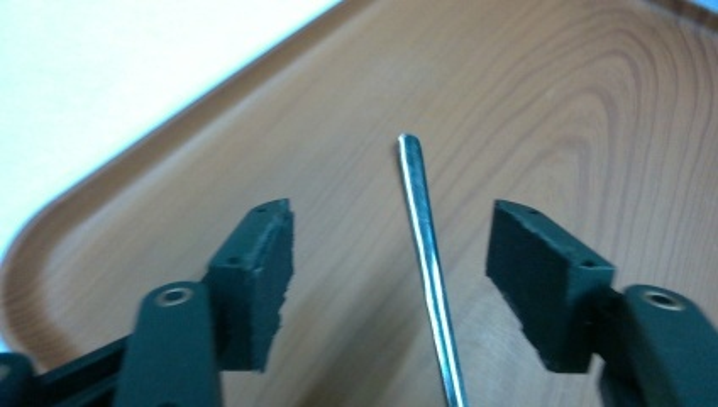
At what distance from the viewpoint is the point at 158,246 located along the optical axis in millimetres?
132

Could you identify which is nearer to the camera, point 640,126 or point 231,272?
point 231,272

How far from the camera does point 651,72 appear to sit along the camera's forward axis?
0.22 metres

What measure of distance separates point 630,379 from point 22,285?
0.16 m

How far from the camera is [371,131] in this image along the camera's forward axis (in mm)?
172

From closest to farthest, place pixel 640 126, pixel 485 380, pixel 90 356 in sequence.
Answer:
pixel 90 356
pixel 485 380
pixel 640 126

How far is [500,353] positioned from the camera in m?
0.13

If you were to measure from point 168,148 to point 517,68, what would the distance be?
0.612 ft

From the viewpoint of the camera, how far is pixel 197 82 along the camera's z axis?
179mm

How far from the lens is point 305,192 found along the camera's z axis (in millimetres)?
151

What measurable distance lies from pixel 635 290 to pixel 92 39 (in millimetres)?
241

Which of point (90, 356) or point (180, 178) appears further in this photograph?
point (180, 178)

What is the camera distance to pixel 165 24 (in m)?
0.20

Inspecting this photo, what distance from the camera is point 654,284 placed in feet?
0.49

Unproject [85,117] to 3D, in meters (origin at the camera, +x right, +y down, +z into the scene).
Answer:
(-0.120, -0.038, 0.160)

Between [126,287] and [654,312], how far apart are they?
0.14 meters

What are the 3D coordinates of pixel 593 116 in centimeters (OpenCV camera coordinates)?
(12.6, -4.7, 19.6)
